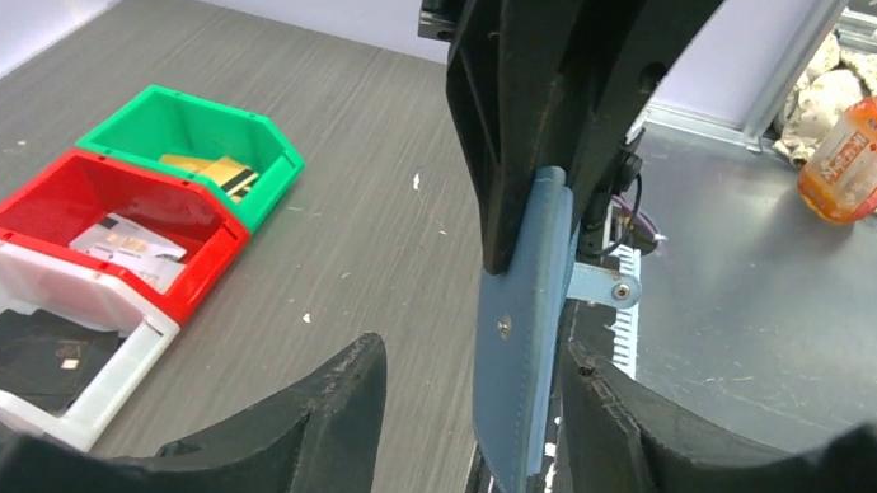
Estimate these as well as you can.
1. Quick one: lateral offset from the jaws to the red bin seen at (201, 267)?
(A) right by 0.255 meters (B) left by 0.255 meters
B
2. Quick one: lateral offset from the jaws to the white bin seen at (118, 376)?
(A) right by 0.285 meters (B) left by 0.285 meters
B
